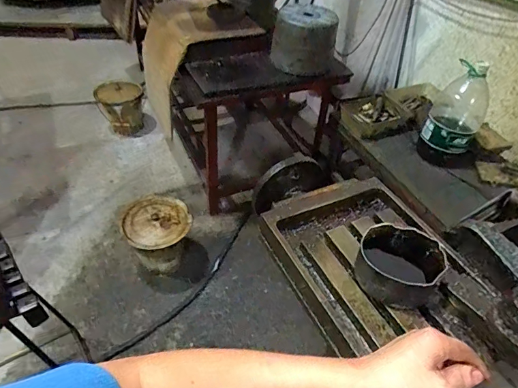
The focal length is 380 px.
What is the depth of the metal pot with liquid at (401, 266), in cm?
52.7
